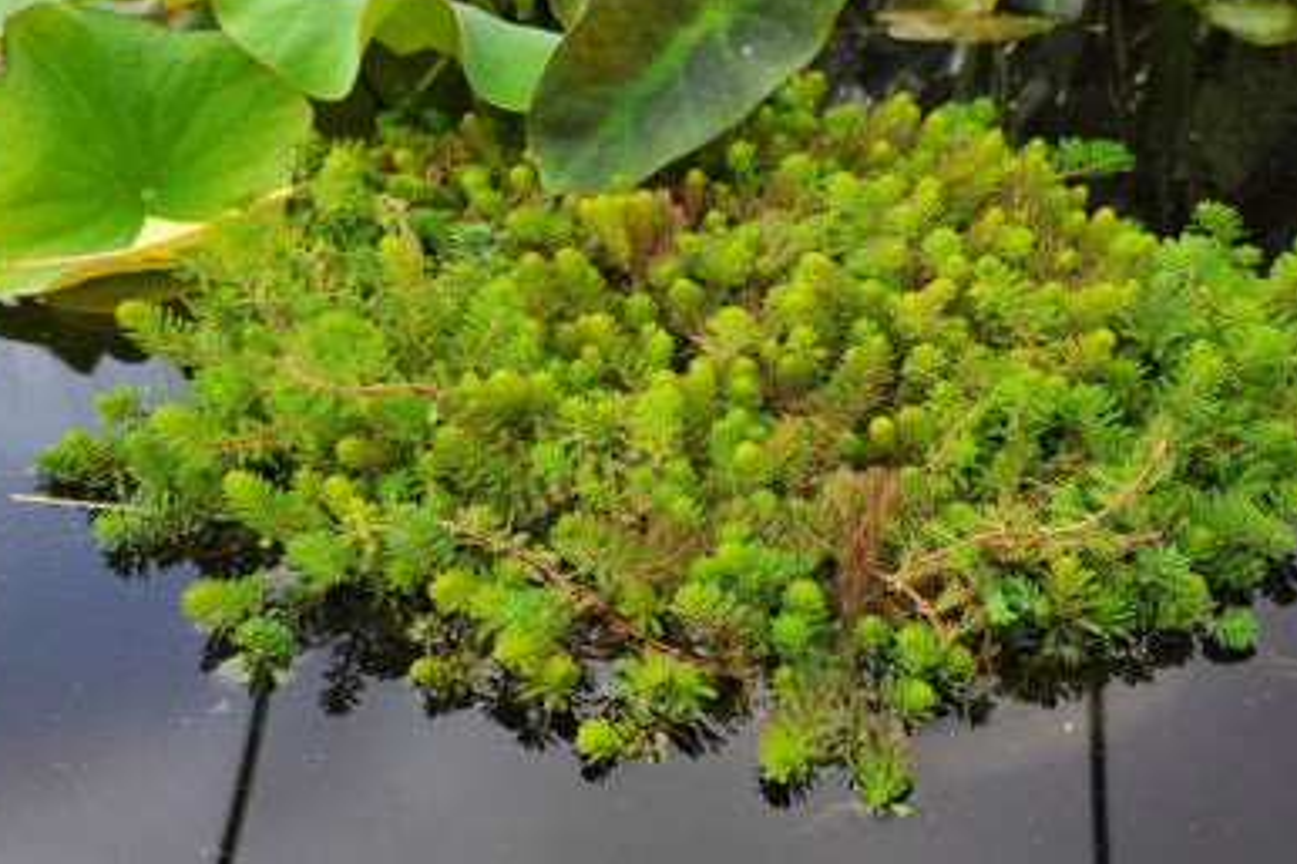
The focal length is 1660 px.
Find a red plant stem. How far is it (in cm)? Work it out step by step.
Position in the image: (582, 596)
Edge pixels: (451, 522), (720, 667)
Size in pixels = √((720 − 451)² + (667 − 522)²) = 306 px
Physical size ≈ 16.9 cm
Distance = focal length × physical size / size in pixels = 1660 × 16.9 / 306 = 91.7 cm
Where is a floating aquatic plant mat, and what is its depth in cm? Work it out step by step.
Position in the image: (717, 432)
Edge pixels: (42, 462), (1291, 421)
Size in pixels = √((1291 − 42)² + (462 − 421)²) = 1250 px
Physical size ≈ 75.4 cm
Distance = focal length × physical size / size in pixels = 1660 × 75.4 / 1250 = 100.1 cm
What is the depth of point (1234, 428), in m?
1.007
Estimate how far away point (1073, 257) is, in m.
1.126
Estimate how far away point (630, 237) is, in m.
1.151
